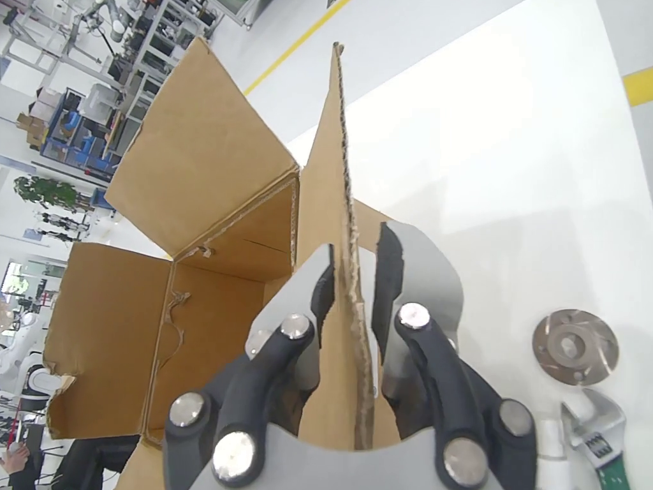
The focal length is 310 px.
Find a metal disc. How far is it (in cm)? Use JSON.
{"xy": [576, 344], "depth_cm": 22.0}
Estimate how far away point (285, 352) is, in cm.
7.9
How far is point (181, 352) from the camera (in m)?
0.393
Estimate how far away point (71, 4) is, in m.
4.193
